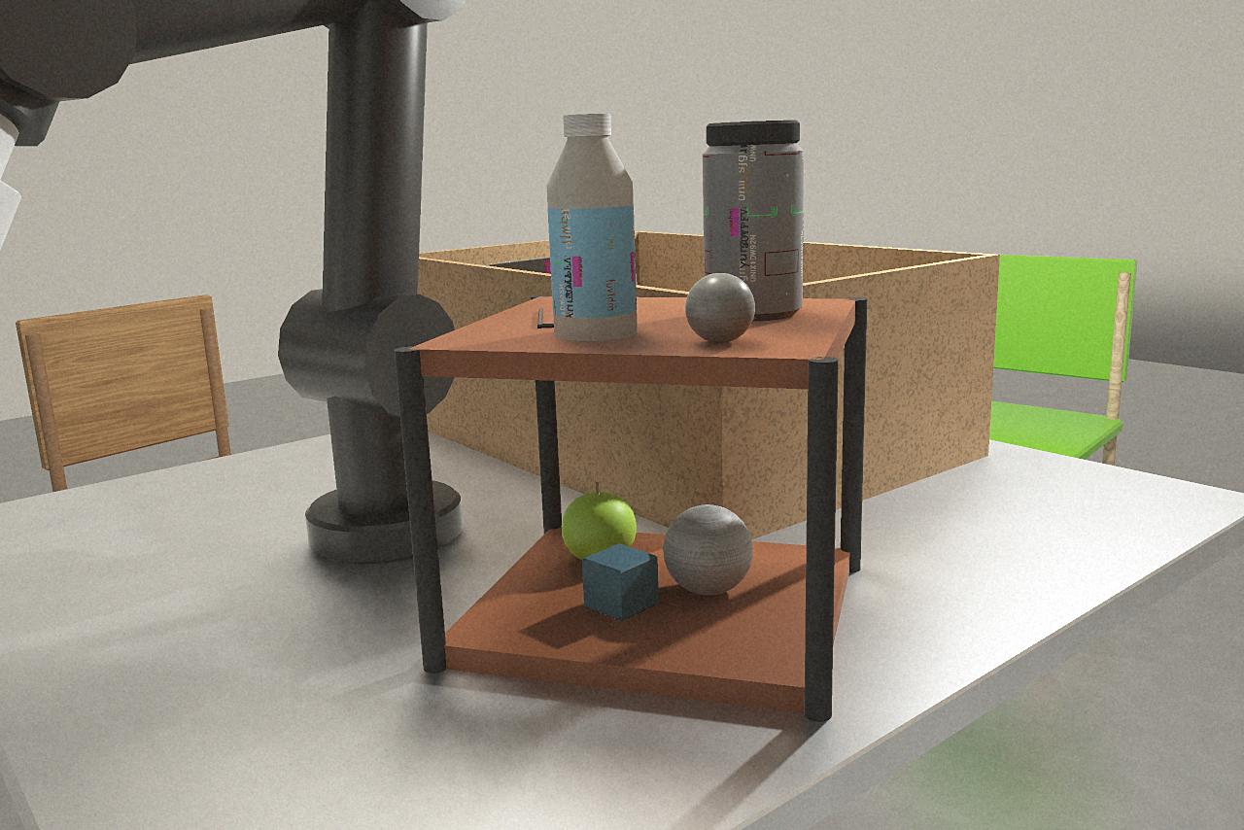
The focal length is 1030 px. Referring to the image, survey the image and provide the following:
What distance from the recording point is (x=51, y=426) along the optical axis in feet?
7.130

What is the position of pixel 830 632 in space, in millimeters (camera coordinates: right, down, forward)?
(124, 129, 616)

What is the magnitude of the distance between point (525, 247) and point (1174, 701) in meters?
1.688

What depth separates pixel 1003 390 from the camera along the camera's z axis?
4786 millimetres

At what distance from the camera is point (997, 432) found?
247.5cm

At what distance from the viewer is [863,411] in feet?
2.664

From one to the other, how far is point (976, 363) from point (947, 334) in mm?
66

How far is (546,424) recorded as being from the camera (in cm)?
88.9

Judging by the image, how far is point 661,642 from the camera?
69.8cm

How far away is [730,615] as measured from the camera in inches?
28.91

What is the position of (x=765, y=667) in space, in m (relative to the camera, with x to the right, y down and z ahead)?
(0.092, 0.161, 0.661)

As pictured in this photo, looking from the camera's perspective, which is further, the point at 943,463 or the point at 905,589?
the point at 943,463

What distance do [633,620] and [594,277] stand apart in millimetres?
248

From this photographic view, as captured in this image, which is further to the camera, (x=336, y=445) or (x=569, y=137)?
(x=336, y=445)

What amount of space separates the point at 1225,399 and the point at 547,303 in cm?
452.8

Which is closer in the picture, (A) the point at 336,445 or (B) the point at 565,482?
(A) the point at 336,445

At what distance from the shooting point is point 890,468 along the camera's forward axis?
1029mm
